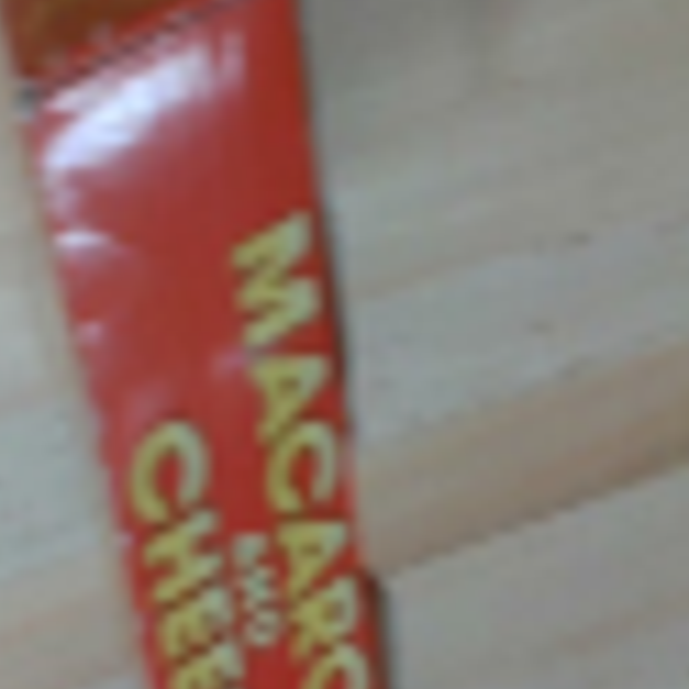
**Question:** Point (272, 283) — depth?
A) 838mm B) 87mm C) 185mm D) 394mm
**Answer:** C

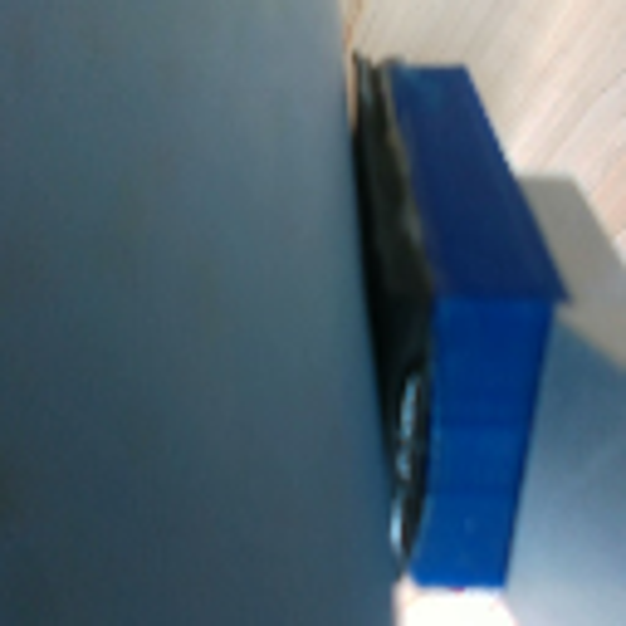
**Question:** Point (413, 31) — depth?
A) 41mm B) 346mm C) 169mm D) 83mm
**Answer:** B

